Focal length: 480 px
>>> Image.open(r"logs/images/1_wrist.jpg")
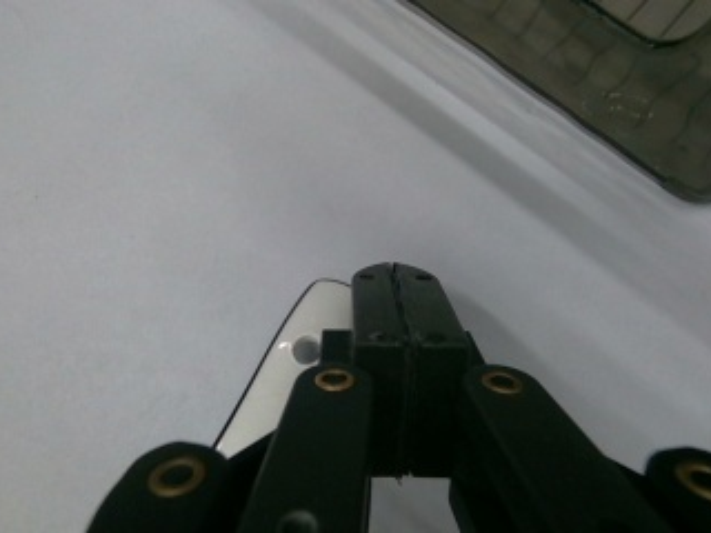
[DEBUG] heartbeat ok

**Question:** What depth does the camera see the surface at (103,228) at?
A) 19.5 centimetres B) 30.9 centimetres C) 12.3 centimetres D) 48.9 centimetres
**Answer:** C

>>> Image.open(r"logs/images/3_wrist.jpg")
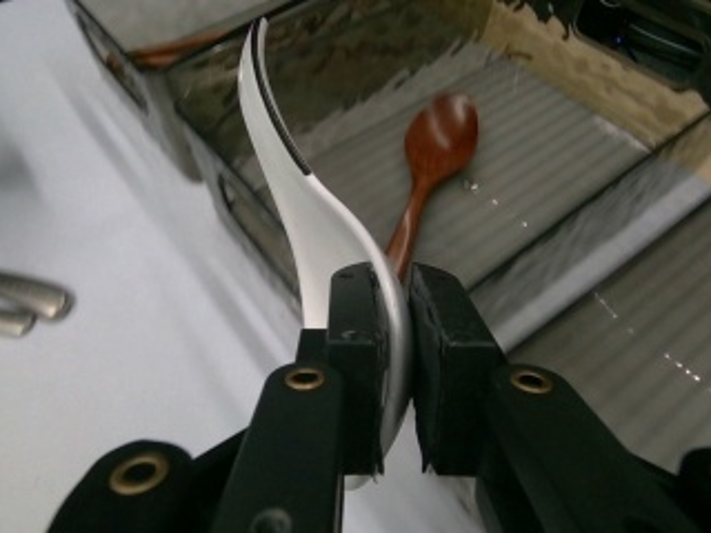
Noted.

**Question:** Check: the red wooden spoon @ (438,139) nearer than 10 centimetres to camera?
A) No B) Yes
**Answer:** A

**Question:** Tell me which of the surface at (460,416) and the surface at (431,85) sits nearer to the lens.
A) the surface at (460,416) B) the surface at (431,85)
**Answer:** A

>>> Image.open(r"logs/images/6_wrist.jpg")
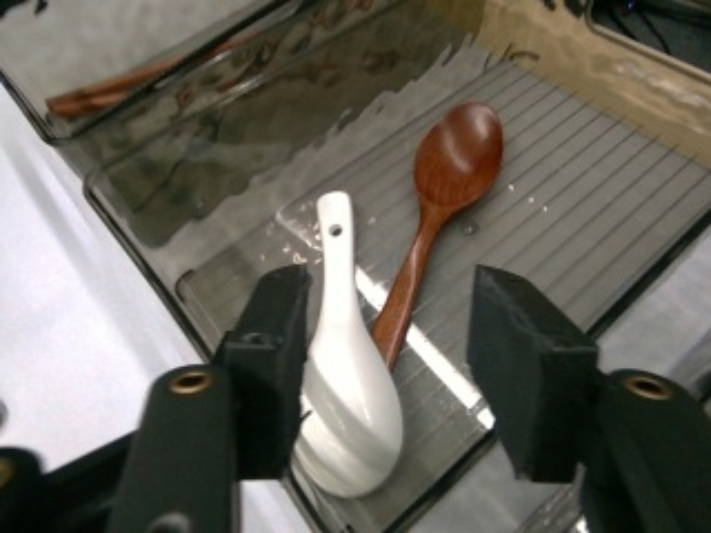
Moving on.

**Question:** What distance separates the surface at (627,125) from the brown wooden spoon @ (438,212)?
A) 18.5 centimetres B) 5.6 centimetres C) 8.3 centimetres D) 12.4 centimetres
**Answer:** D

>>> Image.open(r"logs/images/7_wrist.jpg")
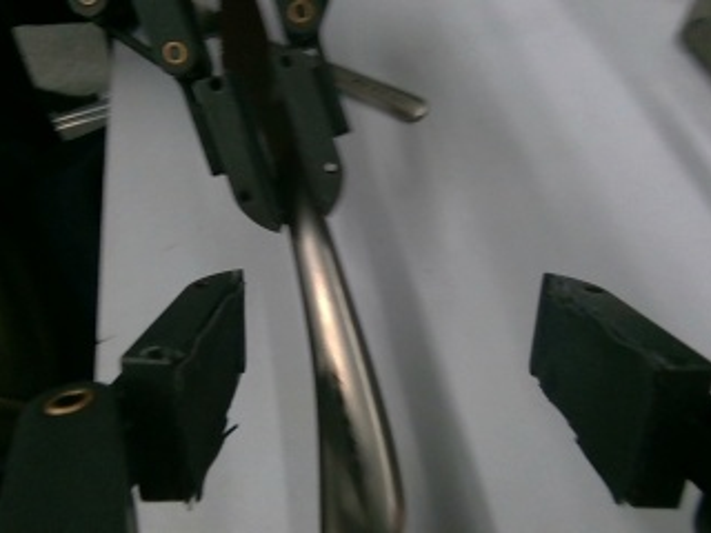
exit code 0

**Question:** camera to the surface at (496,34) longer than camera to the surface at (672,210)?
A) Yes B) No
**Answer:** A

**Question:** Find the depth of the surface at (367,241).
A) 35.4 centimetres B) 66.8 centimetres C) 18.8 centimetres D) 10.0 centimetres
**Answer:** C

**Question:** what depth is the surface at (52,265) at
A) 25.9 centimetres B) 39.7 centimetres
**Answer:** A

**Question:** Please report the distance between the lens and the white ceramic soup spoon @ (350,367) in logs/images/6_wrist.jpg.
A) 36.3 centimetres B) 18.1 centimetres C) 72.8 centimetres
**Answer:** B

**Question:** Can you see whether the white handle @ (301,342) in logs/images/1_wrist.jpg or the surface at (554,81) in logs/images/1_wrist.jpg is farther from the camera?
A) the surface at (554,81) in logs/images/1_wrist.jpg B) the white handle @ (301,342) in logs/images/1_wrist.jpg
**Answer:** A

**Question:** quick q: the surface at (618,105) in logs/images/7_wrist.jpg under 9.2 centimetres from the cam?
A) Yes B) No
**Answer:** B

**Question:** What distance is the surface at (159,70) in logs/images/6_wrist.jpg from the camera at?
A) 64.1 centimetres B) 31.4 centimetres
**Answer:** B

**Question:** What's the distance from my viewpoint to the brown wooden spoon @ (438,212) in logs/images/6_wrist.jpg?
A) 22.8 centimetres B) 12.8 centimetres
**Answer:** A

